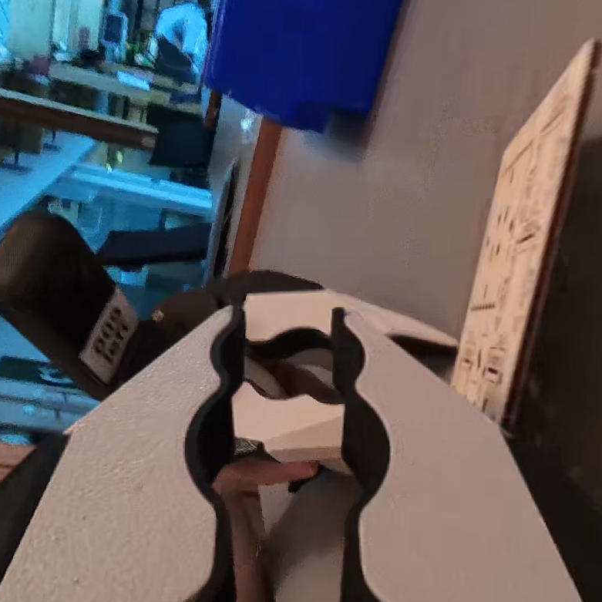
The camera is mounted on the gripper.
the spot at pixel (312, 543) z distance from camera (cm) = 34.8
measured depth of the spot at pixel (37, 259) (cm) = 24.1
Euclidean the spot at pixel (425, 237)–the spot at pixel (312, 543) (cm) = 18.7
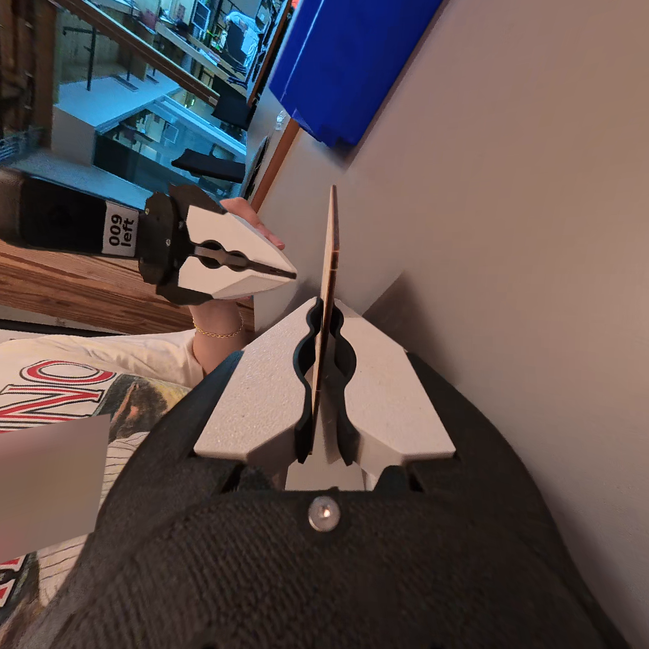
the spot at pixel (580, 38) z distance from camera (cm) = 15.0
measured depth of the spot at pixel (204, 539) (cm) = 4.6
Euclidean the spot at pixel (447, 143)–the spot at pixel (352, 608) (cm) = 26.6
